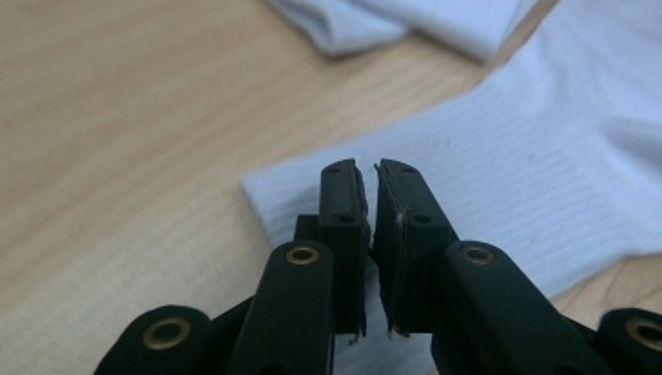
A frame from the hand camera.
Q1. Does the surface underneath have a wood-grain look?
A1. Yes, it does.

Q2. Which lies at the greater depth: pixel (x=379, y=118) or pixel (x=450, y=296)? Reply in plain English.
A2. Looks like pixel (x=379, y=118).

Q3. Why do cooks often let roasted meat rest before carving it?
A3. Resting helps the meat hold on to its juices when it is cut.

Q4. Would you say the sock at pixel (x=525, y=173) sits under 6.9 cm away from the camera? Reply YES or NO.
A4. NO

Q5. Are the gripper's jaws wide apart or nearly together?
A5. The jaws are nearly together, with only a narrow gap between them.

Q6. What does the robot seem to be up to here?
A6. It seems to be handling pale fabric items, perhaps to pick up or fold them.

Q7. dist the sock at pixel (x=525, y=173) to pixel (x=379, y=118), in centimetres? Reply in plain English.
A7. roughly 5.2 cm

